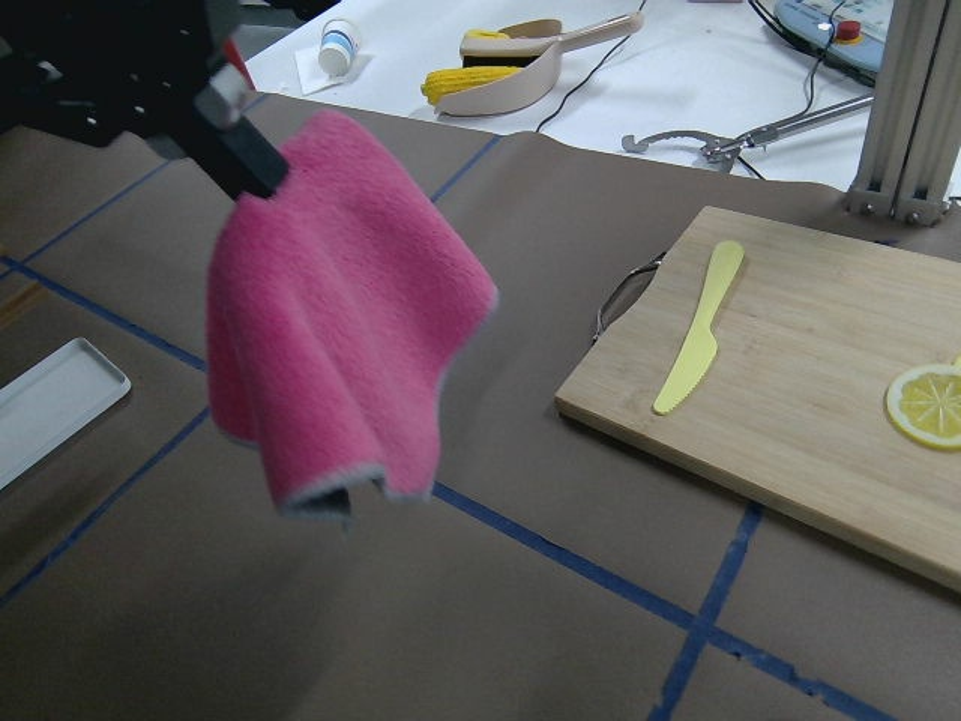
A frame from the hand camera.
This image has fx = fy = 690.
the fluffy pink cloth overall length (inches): 6.6
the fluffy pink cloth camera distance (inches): 13.1
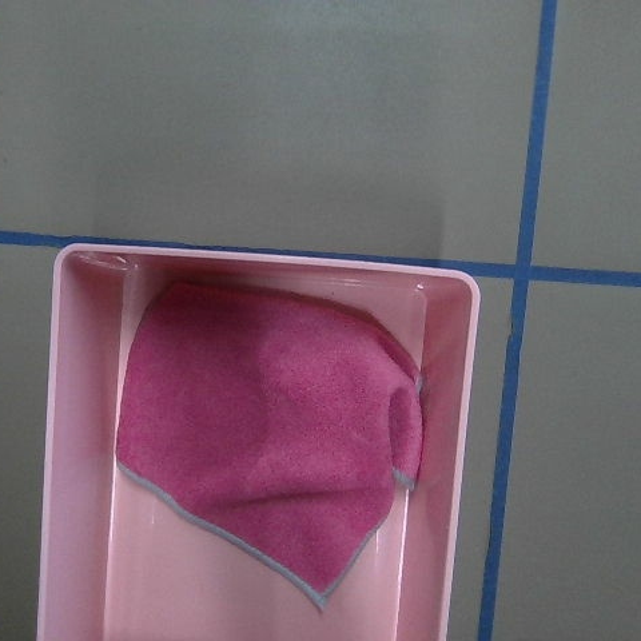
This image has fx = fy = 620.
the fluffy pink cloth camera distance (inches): 17.8
